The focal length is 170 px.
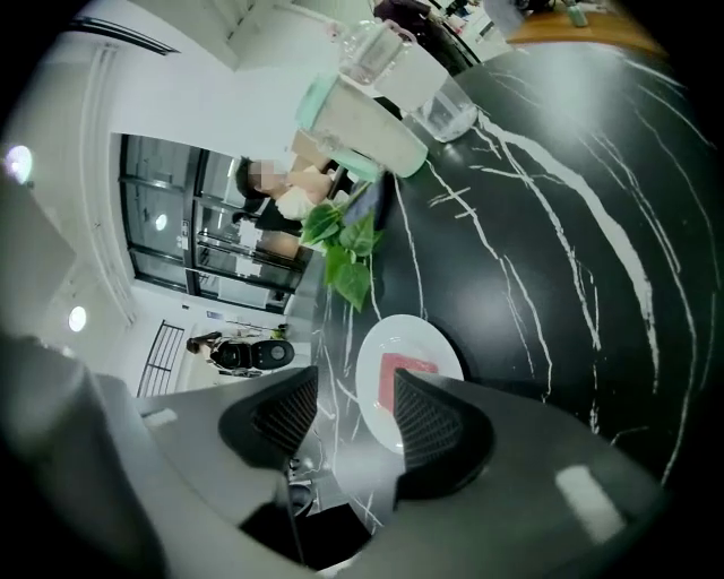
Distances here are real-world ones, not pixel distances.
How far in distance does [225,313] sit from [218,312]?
0.19m

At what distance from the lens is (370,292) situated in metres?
0.28

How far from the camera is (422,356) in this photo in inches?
6.55

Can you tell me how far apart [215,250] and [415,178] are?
4308 mm

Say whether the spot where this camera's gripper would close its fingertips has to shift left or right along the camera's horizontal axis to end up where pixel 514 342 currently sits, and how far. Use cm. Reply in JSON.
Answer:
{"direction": "right", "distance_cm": 12.7}

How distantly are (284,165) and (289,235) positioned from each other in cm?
142.5

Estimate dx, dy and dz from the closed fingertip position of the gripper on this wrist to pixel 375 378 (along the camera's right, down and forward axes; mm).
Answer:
(28, 72, 110)

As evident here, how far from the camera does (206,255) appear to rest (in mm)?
3035

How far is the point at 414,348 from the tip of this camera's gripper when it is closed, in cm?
9.9

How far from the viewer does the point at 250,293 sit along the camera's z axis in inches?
163.44

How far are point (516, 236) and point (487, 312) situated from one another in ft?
0.23

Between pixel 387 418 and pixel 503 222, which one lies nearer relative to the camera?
pixel 503 222

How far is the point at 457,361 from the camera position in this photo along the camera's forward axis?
13.3 cm

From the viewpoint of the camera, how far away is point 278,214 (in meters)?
0.92

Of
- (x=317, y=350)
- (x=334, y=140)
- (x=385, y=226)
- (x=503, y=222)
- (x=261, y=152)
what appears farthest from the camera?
(x=261, y=152)

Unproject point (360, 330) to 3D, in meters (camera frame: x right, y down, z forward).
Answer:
(0.002, 0.074, 0.281)

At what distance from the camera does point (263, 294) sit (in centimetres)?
430.5

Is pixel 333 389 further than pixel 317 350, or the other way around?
pixel 317 350

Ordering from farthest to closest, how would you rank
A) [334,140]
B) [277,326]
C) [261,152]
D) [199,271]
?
[277,326] > [199,271] > [261,152] > [334,140]

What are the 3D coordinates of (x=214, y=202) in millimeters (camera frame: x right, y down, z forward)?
(-2692, -1553, 2437)

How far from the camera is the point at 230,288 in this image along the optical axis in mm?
3855

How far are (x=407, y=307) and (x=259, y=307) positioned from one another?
530.8 cm

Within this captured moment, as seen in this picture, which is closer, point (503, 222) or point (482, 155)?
point (503, 222)

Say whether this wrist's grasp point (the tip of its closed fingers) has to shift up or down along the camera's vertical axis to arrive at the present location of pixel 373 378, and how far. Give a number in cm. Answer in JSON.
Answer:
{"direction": "down", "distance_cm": 7.3}

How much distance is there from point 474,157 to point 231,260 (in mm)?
4398

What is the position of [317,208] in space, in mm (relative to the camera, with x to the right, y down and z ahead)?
(-102, -189, 390)

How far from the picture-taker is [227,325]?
3.96 metres
